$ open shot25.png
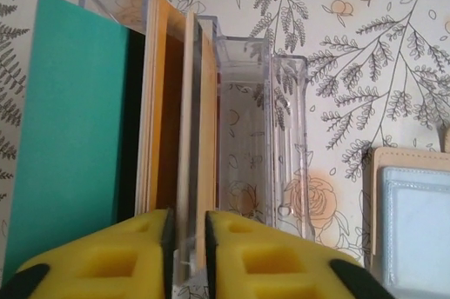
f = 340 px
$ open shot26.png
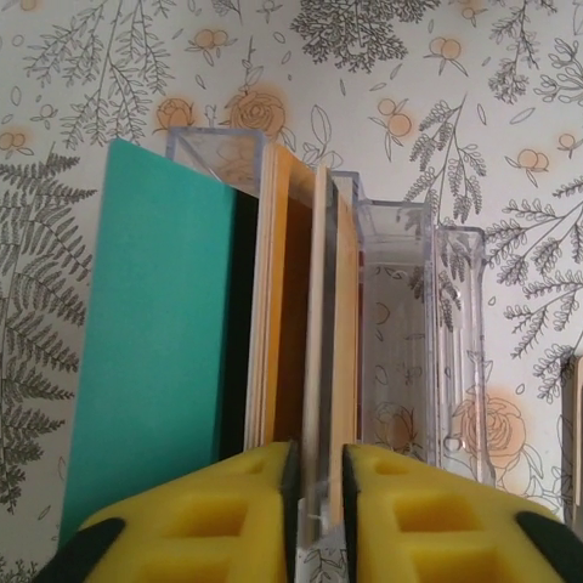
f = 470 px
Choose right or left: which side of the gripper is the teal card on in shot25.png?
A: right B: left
B
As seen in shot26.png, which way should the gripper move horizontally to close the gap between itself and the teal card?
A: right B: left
B
